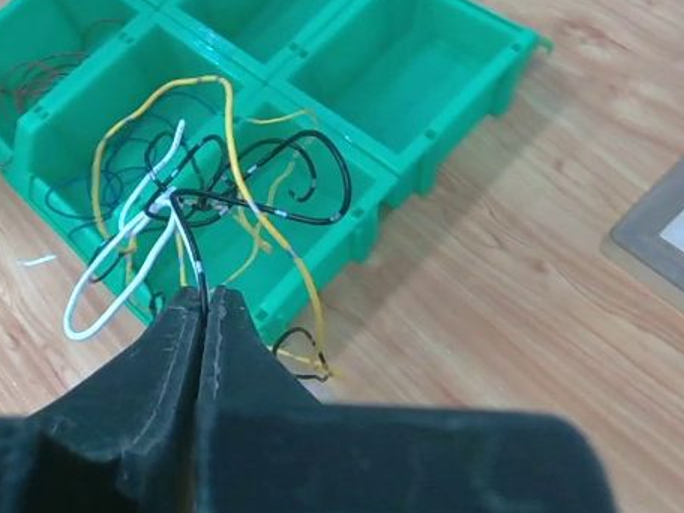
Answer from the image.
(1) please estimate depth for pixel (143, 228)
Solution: about 42.3 cm
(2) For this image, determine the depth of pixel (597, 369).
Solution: about 44.7 cm
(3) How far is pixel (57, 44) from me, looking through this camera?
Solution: about 55.3 cm
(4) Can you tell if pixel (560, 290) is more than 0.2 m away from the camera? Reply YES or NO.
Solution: YES
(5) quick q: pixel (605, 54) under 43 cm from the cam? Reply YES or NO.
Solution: NO
